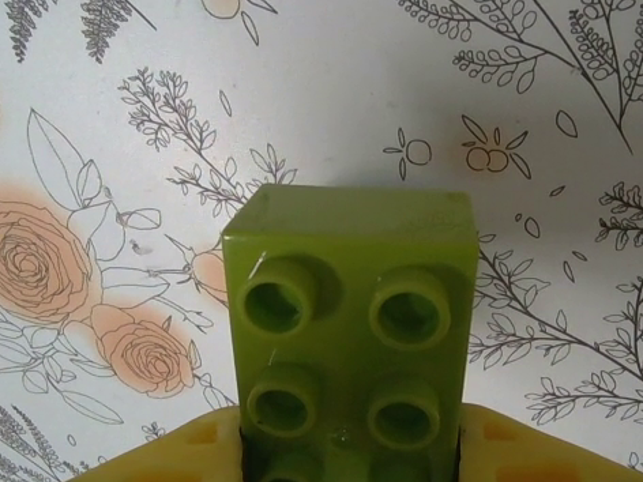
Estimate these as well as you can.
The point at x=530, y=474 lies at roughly seven centimetres from the camera.
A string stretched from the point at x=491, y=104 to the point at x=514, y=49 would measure one centimetre.
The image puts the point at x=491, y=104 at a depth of eleven centimetres.
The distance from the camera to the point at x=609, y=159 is eleven centimetres.
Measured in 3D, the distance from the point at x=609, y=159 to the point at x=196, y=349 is eleven centimetres.
